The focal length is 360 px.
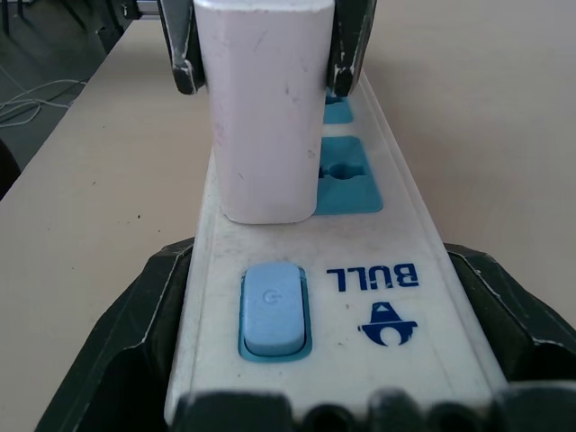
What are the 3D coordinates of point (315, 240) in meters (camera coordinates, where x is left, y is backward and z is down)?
(-0.007, -0.080, 0.006)

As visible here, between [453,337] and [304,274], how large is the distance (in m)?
0.030

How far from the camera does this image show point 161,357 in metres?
0.063

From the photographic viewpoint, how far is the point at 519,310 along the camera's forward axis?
6.5cm

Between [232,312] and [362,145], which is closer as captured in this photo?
[232,312]

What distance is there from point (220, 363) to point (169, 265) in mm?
25

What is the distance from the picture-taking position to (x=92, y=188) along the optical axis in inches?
6.30

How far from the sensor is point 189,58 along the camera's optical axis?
0.213ft

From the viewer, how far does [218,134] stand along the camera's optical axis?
0.237ft

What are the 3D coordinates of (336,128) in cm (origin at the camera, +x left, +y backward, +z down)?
(-1.7, -11.3, -2.8)

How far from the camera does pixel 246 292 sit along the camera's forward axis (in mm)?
69

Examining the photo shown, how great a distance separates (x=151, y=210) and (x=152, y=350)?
97 mm

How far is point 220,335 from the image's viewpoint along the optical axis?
6.4cm

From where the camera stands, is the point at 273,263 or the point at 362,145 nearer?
the point at 273,263

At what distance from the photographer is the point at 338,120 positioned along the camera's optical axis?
0.117 m

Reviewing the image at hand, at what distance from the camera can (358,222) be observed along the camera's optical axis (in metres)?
0.083

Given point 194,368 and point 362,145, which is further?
point 362,145

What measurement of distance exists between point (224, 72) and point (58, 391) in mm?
58

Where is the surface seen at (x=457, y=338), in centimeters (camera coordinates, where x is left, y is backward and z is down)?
(-3.1, -6.3, 2.2)

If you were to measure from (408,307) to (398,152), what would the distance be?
0.168 ft
